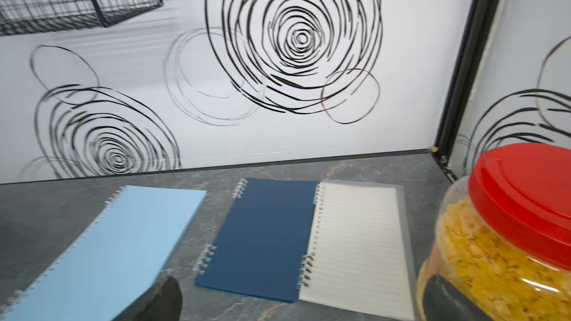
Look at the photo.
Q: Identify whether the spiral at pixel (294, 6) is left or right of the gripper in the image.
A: left
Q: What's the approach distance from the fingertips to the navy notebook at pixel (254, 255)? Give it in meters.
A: 0.209 m
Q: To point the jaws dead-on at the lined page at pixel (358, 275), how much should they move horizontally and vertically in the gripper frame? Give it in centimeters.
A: right: 7.5 cm and down: 21.5 cm
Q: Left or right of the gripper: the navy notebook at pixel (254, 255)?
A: left
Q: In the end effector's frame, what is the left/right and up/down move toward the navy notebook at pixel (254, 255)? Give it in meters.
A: left: 0.076 m and down: 0.224 m
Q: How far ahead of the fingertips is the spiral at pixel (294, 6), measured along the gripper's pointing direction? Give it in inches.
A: 17.0 in
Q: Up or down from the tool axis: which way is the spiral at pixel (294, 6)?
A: up
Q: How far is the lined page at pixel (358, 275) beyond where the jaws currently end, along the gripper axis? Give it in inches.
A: 6.7 in
